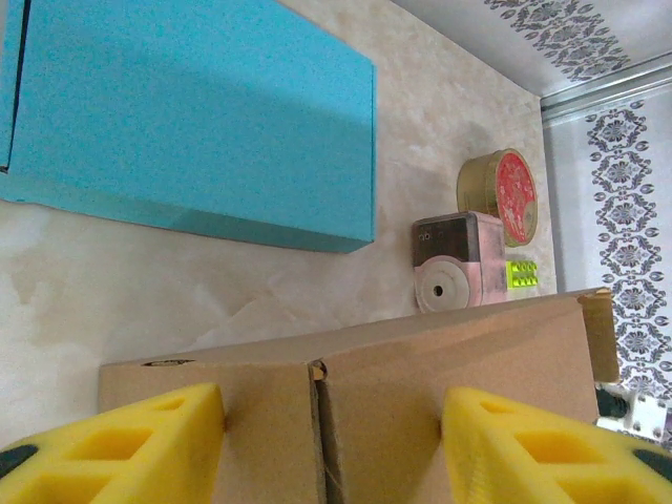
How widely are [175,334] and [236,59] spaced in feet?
0.473

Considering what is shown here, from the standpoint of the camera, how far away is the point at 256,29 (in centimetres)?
22.1

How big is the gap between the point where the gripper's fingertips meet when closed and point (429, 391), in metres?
0.024

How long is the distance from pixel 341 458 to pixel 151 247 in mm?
163

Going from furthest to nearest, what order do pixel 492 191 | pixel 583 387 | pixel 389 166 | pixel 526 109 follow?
1. pixel 526 109
2. pixel 492 191
3. pixel 389 166
4. pixel 583 387

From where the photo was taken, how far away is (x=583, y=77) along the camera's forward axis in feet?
1.880

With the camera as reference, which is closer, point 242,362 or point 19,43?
point 242,362

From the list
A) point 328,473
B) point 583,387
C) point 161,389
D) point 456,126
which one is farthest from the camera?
point 456,126

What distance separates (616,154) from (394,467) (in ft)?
2.180

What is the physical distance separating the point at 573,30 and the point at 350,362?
1.802 feet

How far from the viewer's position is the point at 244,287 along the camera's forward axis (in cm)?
23.8

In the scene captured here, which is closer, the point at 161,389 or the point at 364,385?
the point at 364,385

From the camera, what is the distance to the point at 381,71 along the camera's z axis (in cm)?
34.3

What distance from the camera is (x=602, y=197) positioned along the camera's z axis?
595mm

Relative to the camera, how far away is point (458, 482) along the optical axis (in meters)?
0.083

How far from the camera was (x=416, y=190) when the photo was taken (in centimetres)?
36.1

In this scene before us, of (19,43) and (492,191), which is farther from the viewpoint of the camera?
(492,191)

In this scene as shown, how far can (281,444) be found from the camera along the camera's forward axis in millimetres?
81

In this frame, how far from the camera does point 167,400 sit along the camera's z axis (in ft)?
0.267

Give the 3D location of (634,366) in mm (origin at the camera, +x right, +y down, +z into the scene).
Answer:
(421, 153, 562)

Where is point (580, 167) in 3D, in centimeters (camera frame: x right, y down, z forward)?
(37.9, -13.3, 61.8)

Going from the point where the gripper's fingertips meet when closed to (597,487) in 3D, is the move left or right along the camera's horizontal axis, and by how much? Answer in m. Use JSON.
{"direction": "right", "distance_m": 0.037}

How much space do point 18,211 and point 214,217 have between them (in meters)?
0.080

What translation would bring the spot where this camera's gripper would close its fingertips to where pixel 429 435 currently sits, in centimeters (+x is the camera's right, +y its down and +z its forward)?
(2.3, 0.7, 0.1)

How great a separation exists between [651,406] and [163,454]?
23.3cm

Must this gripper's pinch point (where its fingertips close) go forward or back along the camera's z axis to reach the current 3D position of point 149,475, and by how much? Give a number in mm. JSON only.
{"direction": "back", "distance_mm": 35}

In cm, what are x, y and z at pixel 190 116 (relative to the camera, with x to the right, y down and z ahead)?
(-6.5, -6.5, 19.2)
